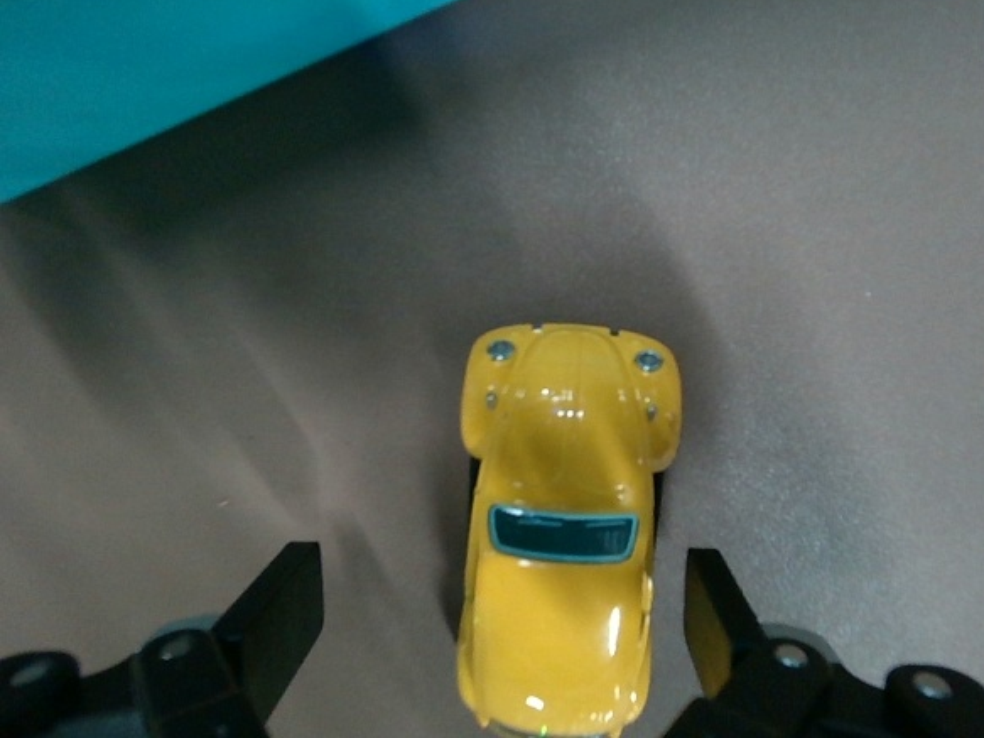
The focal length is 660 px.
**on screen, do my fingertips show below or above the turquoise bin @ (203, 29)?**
Below

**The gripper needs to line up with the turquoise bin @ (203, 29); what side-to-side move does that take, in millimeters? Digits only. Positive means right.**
-51

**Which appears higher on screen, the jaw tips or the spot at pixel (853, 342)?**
The spot at pixel (853, 342)

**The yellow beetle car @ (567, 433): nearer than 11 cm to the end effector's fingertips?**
Yes

